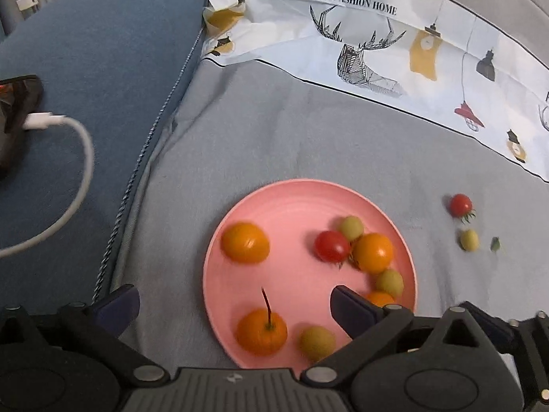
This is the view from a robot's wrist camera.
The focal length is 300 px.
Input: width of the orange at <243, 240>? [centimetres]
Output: roughly 4.1 cm
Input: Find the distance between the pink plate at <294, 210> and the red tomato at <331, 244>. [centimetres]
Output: roughly 5.2 cm
